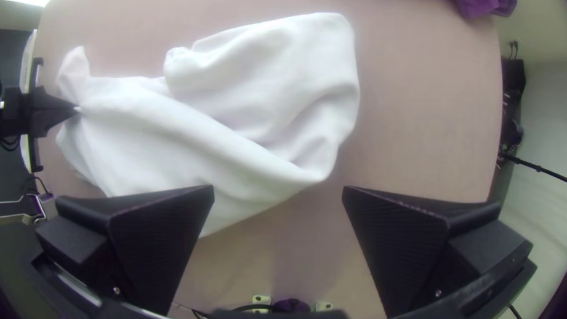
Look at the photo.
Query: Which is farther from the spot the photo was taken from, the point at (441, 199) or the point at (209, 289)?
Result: the point at (209, 289)
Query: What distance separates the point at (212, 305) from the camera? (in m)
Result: 0.282 meters
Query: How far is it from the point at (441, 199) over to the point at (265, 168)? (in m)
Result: 0.214 meters
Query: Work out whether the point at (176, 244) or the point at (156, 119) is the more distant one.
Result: the point at (156, 119)
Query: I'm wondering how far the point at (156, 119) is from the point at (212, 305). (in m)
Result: 0.321 meters
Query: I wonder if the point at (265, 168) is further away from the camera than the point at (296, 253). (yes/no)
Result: no
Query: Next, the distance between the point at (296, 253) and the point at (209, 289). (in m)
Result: 0.165 meters
